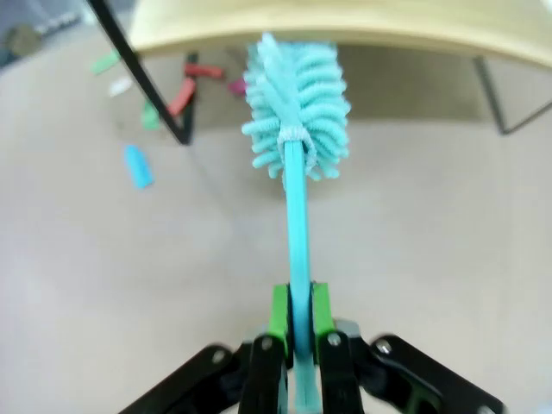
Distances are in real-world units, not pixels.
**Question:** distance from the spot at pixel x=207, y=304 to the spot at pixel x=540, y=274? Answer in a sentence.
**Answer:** The distance of the spot at pixel x=207, y=304 from the spot at pixel x=540, y=274 is about 415 mm.

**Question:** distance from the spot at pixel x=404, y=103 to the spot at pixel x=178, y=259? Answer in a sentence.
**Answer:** The distance of the spot at pixel x=404, y=103 from the spot at pixel x=178, y=259 is about 309 mm.

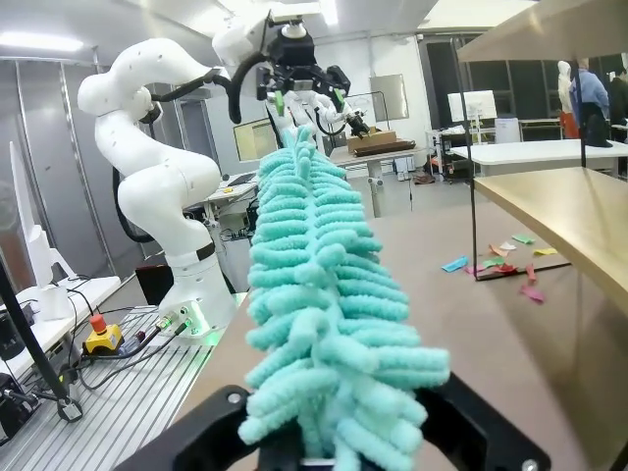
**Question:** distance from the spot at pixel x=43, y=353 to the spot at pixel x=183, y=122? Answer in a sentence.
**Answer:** The distance of the spot at pixel x=43, y=353 from the spot at pixel x=183, y=122 is about 5186 mm.

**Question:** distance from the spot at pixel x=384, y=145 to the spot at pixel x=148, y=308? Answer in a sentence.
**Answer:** The distance of the spot at pixel x=384, y=145 from the spot at pixel x=148, y=308 is about 1767 mm.

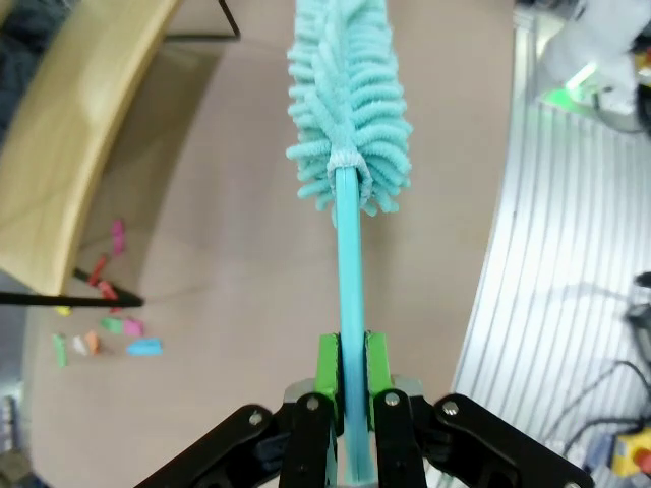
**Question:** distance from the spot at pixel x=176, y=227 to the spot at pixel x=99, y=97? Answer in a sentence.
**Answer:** The distance of the spot at pixel x=176, y=227 from the spot at pixel x=99, y=97 is about 197 mm.

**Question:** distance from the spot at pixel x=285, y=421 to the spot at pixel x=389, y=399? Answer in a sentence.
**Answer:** The distance of the spot at pixel x=285, y=421 from the spot at pixel x=389, y=399 is about 32 mm.

